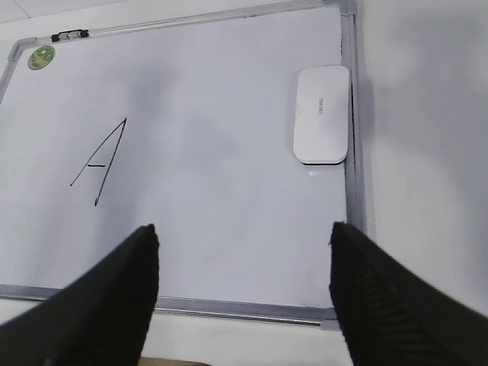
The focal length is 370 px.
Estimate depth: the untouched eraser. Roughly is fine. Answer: The untouched eraser sits about 44 centimetres away.
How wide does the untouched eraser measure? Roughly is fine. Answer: It's about 6 centimetres across.
